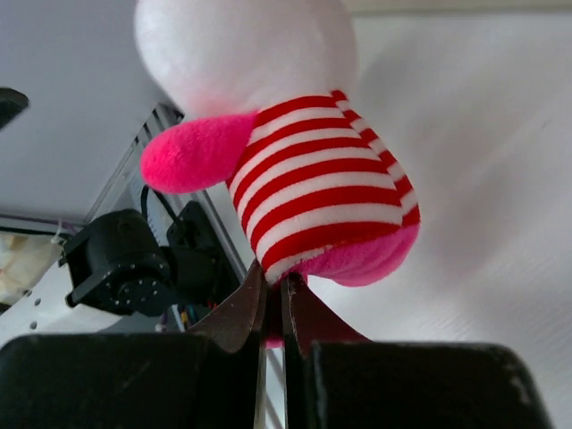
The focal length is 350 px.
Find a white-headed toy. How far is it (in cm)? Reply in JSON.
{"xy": [263, 69], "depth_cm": 14.5}
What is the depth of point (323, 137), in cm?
13.5
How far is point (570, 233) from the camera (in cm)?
21.1
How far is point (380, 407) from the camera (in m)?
0.030
